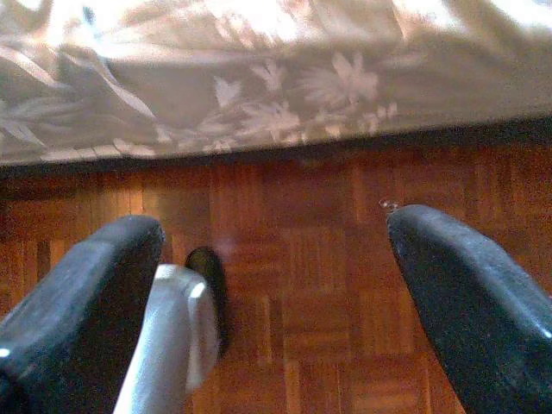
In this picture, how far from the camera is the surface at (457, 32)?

32.2 cm.

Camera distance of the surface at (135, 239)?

8.2 cm.

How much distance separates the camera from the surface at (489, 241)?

6.8 cm.

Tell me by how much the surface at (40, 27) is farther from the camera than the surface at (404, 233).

19.1 cm.

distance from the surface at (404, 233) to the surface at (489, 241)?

2.6 cm.

